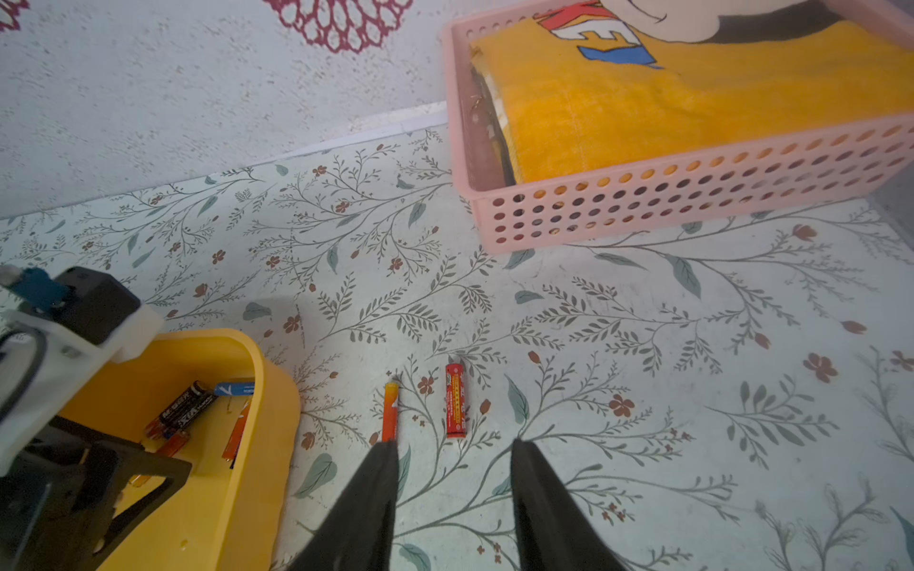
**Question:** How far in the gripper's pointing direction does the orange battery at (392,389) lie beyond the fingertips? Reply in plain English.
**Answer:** Measured along the approach axis, the fingertips are short of the orange battery at (392,389) by 0.120 meters.

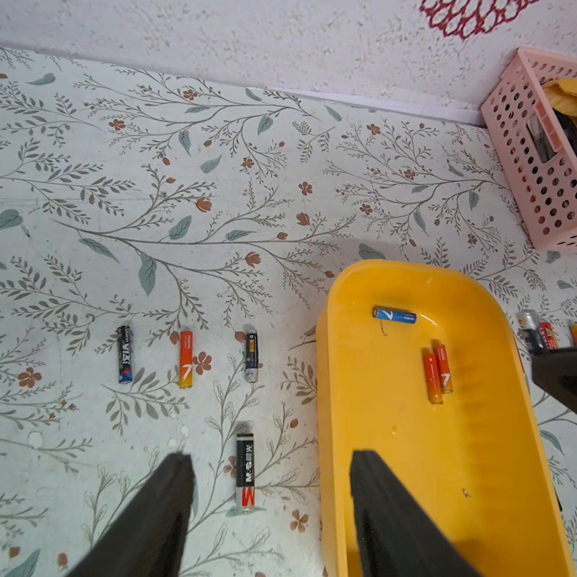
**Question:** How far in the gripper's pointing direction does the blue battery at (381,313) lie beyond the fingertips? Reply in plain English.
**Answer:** Measured along the approach axis, the fingertips are short of the blue battery at (381,313) by 0.204 meters.

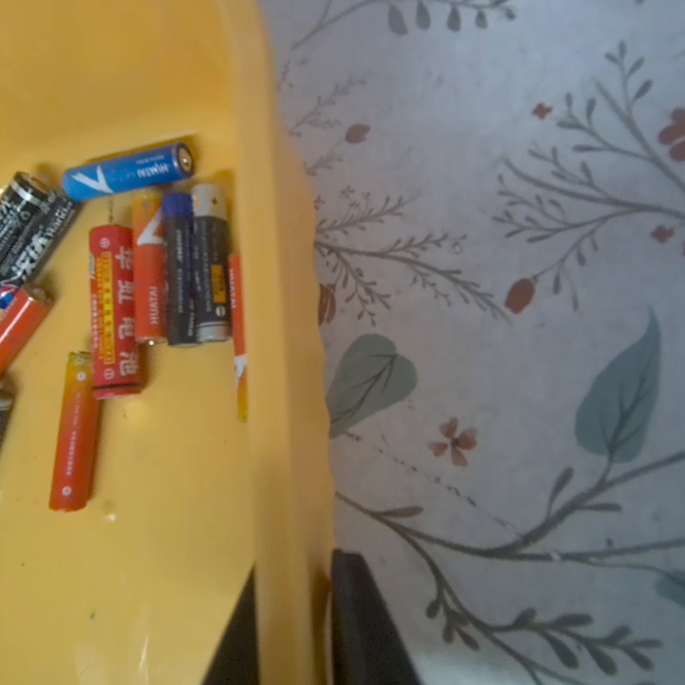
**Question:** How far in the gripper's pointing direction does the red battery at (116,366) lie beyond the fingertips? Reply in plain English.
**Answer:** Measured along the approach axis, the fingertips are short of the red battery at (116,366) by 0.051 meters.

